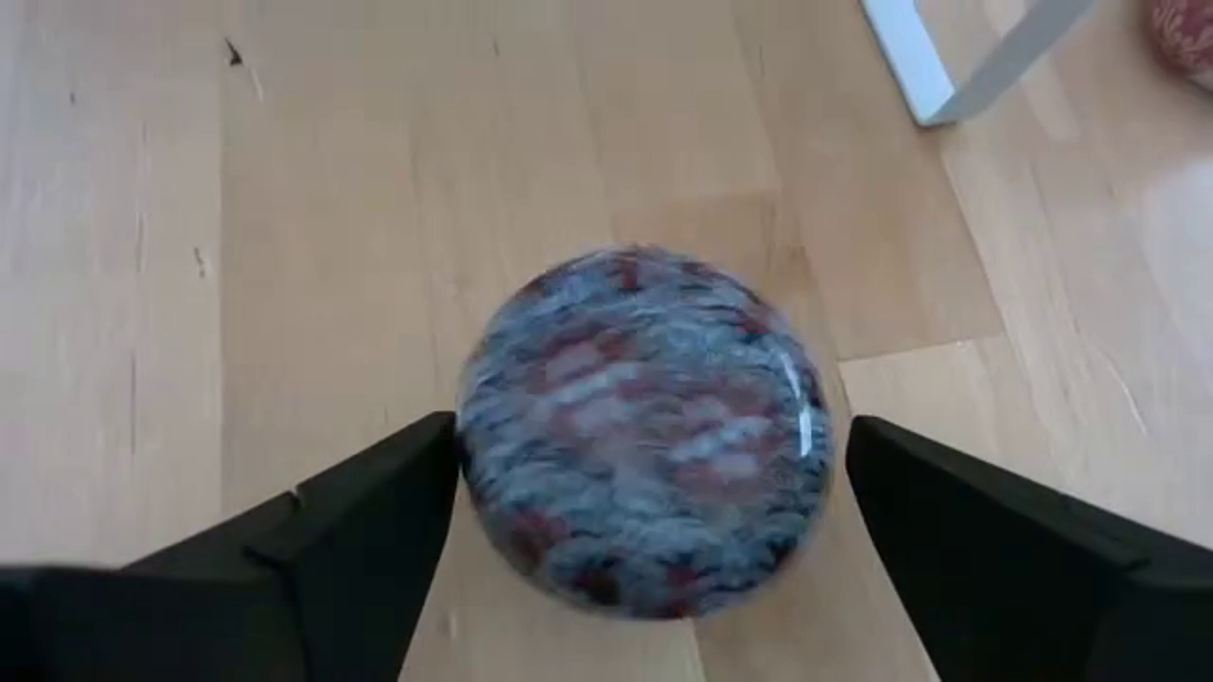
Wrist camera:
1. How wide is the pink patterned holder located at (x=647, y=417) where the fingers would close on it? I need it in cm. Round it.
6 cm
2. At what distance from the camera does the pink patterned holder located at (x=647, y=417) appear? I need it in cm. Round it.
9 cm
